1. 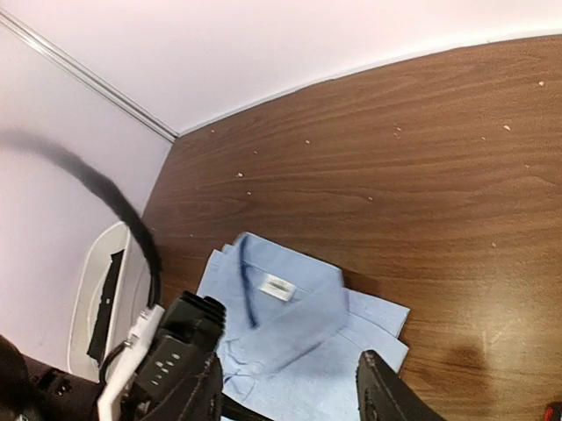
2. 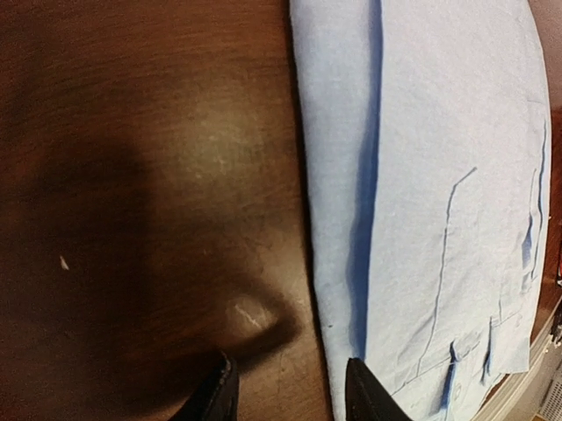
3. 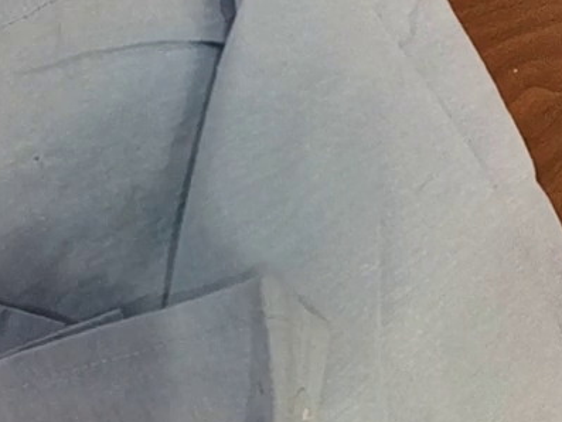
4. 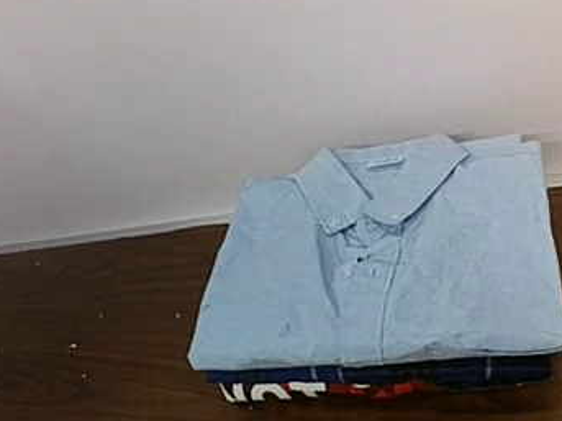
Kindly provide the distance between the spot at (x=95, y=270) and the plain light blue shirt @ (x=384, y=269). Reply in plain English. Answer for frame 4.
The distance from the spot at (x=95, y=270) to the plain light blue shirt @ (x=384, y=269) is 17.1 inches.
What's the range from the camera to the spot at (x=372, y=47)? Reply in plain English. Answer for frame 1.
From where the picture was taken, the spot at (x=372, y=47) is about 16.8 inches away.
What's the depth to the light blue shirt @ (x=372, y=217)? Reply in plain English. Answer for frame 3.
The camera sees the light blue shirt @ (x=372, y=217) at a depth of 6.0 inches.
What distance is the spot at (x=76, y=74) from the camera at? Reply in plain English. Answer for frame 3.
Along the camera's viewing axis, the spot at (x=76, y=74) is 5.3 inches out.
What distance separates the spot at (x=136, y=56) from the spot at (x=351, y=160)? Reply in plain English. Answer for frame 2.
The 3D distance between the spot at (x=136, y=56) and the spot at (x=351, y=160) comes to 3.0 inches.
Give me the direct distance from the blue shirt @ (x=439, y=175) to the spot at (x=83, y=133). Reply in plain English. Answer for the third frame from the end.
As the crow flies, the blue shirt @ (x=439, y=175) to the spot at (x=83, y=133) is 5.2 inches.
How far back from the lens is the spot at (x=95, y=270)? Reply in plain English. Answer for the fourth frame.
Measured from the camera, the spot at (x=95, y=270) is 27.1 inches away.
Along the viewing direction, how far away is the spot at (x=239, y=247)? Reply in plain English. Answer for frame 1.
The range from the camera to the spot at (x=239, y=247) is 16.2 inches.
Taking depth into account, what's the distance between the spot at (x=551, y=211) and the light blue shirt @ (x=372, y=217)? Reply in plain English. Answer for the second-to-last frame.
The vector from the spot at (x=551, y=211) to the light blue shirt @ (x=372, y=217) has a length of 4.0 inches.
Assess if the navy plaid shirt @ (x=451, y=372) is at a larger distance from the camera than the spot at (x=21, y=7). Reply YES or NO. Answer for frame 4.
NO
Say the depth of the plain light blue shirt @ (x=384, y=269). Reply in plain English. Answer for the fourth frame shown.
The estimated depth of the plain light blue shirt @ (x=384, y=269) from the camera is 15.3 inches.
